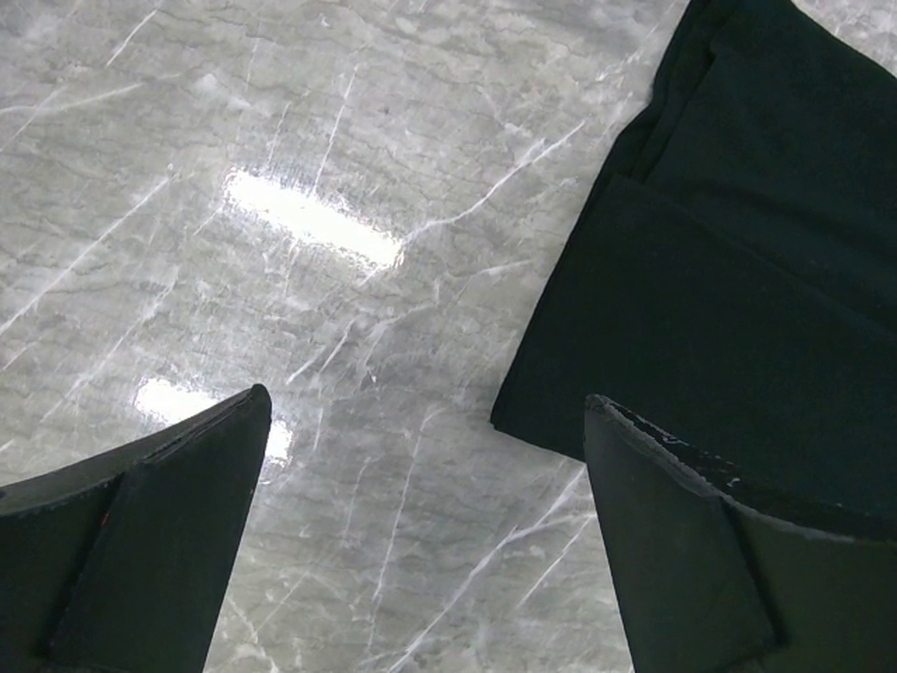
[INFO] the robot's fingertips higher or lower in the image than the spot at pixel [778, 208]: lower
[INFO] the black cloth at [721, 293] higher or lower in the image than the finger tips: higher
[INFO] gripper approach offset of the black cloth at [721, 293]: 12 cm
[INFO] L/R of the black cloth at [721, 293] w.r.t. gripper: right
